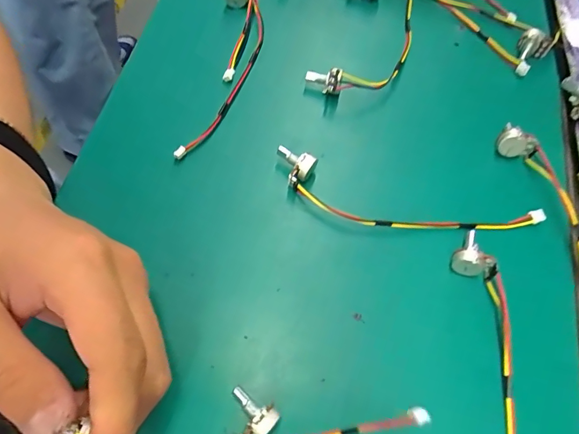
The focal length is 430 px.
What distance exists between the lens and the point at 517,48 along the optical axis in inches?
12.36

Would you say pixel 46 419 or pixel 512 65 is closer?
pixel 46 419

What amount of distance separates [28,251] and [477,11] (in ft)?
1.12

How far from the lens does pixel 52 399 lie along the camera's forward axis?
0.476ft

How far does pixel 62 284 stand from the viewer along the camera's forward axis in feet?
0.50

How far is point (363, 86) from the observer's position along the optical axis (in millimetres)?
283

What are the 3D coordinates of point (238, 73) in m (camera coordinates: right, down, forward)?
(-0.035, -0.099, 0.298)

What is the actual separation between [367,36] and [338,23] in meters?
0.03

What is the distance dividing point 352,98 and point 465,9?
0.425 feet

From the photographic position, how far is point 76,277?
15.2 centimetres

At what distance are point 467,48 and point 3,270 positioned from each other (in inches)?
12.79

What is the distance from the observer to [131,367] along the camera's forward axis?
145 mm

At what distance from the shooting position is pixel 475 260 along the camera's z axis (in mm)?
225

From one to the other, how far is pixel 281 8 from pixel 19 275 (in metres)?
0.29

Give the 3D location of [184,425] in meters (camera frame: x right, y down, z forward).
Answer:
(-0.050, 0.099, 0.202)

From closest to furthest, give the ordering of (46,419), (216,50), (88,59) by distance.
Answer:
1. (46,419)
2. (216,50)
3. (88,59)

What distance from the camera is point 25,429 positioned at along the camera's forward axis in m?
0.14

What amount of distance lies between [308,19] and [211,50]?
0.08 metres

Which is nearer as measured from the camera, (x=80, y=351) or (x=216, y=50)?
(x=80, y=351)

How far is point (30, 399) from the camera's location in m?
0.14

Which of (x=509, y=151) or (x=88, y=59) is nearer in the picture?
(x=509, y=151)

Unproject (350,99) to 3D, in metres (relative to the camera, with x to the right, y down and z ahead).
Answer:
(0.041, -0.079, 0.290)

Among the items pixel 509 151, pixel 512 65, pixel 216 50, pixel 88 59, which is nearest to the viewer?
pixel 509 151
